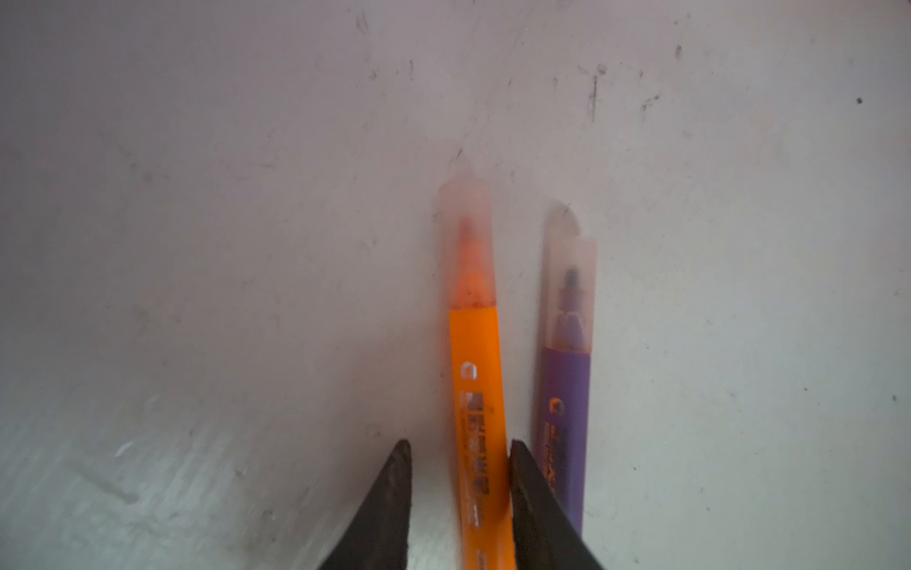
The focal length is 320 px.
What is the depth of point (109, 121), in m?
0.08
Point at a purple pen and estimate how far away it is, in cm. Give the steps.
Location: (561, 414)
Endpoints: (541, 383), (588, 385)
Span in pixels = √((588 − 541)² + (385 − 383)²) = 47 px
Actual span ≈ 1.6 cm
Distance = focal length × actual span ÷ span in pixels = 320 × 1.6 ÷ 47 = 10.9 cm
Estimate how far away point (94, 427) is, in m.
0.08
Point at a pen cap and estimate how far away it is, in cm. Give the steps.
Location: (574, 252)
Endpoints: (567, 350), (573, 236)
Span in pixels = √((573 − 567)² + (350 − 236)²) = 114 px
Actual span ≈ 3.9 cm
Distance = focal length × actual span ÷ span in pixels = 320 × 3.9 ÷ 114 = 10.9 cm
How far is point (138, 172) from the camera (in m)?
0.08
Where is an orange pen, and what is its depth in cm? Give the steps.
Location: (488, 551)
Endpoints: (453, 374), (500, 371)
Span in pixels = √((500 − 453)² + (374 − 371)²) = 47 px
Actual span ≈ 1.4 cm
Distance = focal length × actual span ÷ span in pixels = 320 × 1.4 ÷ 47 = 9.5 cm
